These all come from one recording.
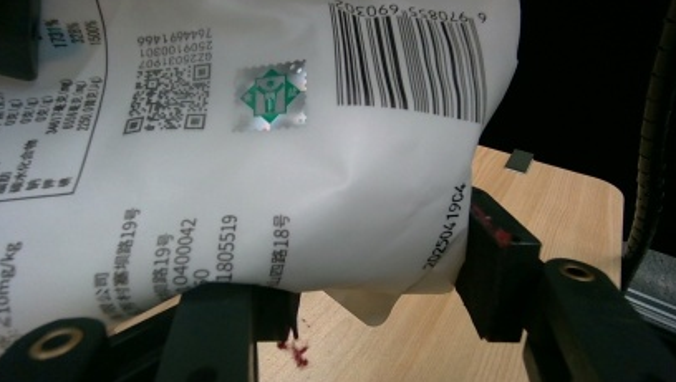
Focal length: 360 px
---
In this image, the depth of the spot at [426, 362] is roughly 19 centimetres.
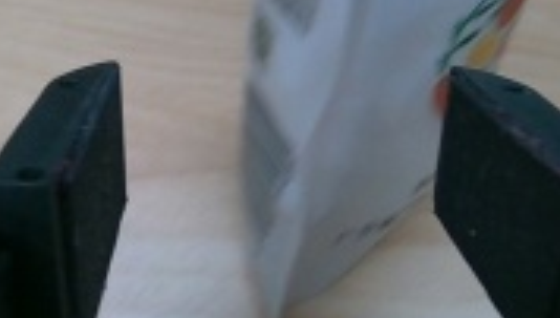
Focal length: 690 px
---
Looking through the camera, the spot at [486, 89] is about 10 centimetres away.
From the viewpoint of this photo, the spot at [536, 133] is 9 centimetres away.
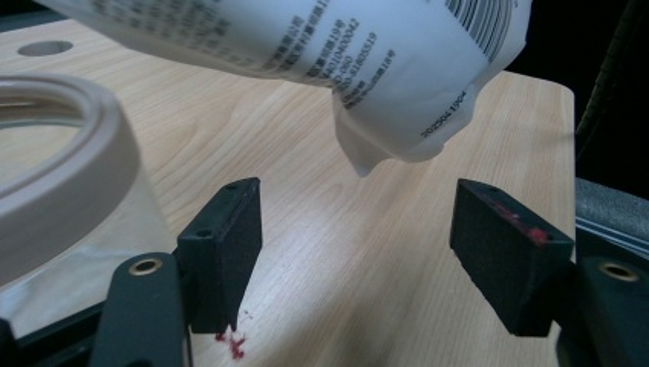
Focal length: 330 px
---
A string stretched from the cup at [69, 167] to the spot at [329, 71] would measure 6 centimetres.
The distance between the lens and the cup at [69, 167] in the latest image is 7 centimetres.
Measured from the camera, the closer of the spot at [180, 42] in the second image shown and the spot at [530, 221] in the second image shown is the spot at [530, 221] in the second image shown.
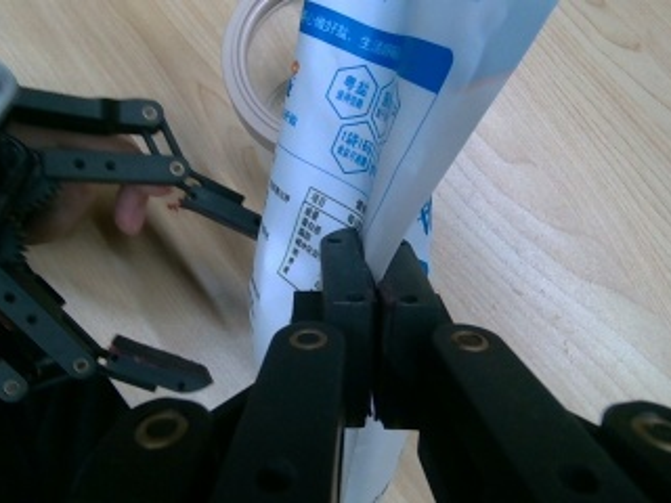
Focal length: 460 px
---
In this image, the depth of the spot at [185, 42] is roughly 27 centimetres.
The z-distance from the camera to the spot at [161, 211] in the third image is 19 centimetres.
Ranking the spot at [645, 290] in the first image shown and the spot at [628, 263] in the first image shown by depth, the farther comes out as the spot at [645, 290] in the first image shown.
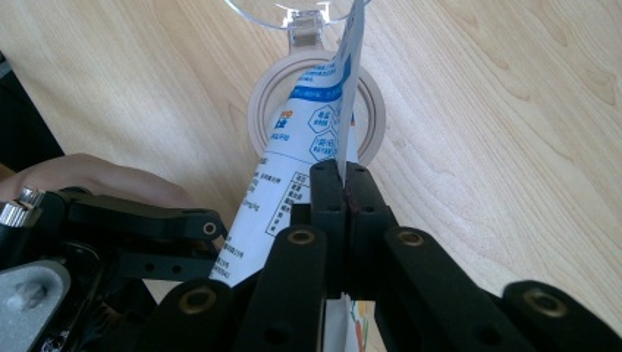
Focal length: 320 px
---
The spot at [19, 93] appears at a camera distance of 29 centimetres.
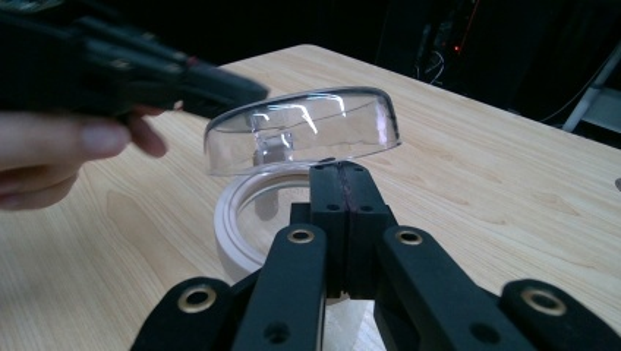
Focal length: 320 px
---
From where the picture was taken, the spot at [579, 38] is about 132 centimetres away.
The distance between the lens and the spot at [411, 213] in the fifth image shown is 27 centimetres.
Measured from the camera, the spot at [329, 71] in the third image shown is 9 centimetres away.
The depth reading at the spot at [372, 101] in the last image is 12 centimetres.
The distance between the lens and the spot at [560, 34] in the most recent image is 132 centimetres.
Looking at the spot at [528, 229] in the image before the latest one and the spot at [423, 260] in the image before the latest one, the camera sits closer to the spot at [423, 260] in the image before the latest one.
